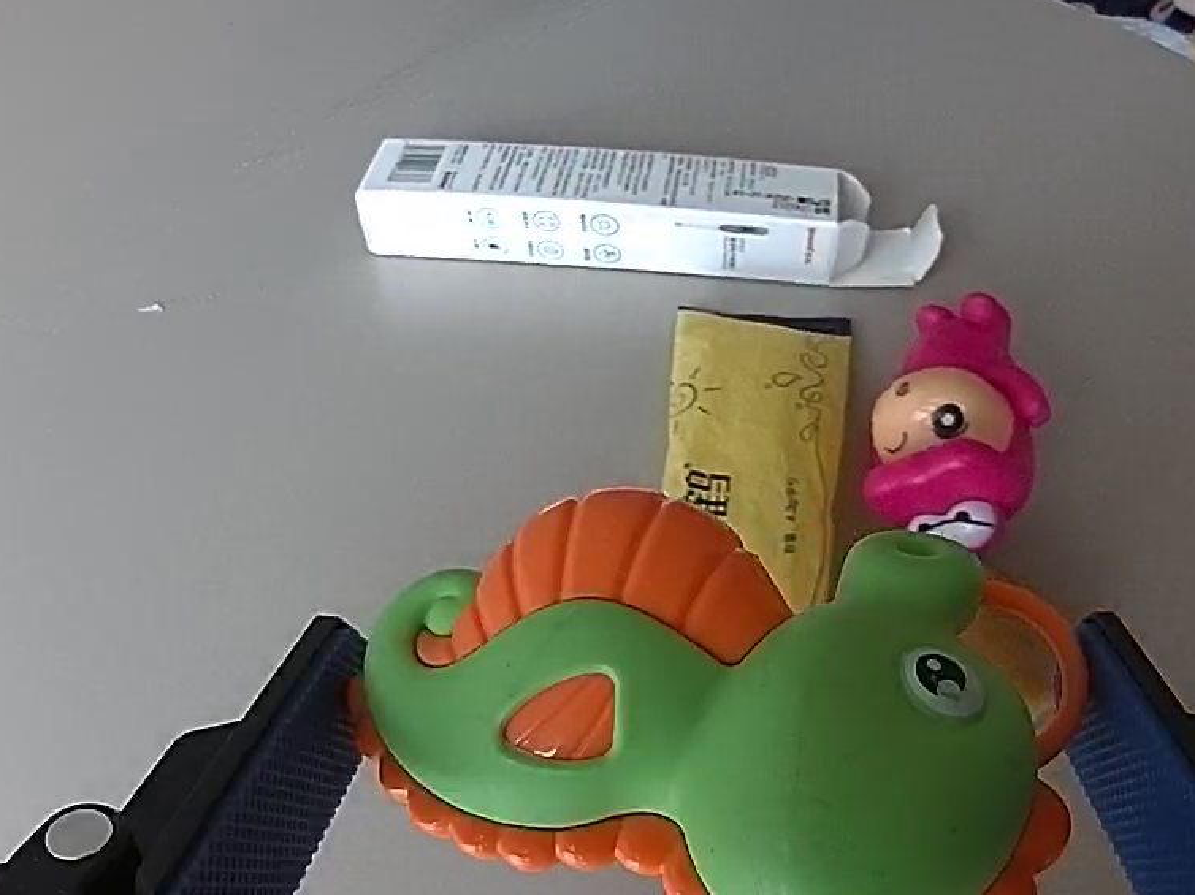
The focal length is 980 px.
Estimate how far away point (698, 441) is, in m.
0.229
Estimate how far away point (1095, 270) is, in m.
0.292
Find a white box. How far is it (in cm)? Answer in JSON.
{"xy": [438, 198], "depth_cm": 26.7}
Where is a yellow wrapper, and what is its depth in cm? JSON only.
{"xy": [755, 392], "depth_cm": 23.8}
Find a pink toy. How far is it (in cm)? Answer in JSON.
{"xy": [956, 420], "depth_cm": 20.8}
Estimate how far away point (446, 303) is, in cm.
27.3
